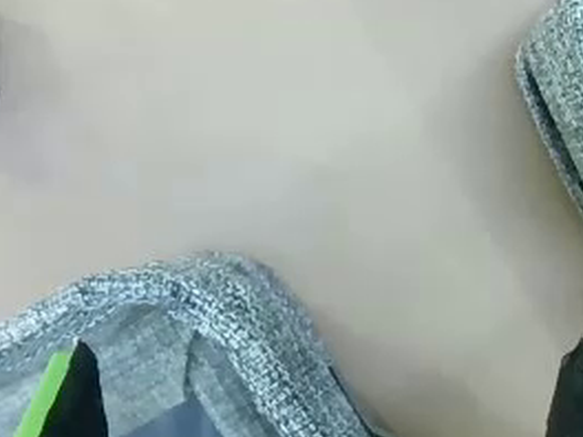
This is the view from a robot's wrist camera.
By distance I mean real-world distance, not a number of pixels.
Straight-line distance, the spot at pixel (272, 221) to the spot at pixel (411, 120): 5.2 centimeters.
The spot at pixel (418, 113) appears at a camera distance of 23.7 centimeters.
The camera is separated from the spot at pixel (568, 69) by 16.5 centimeters.
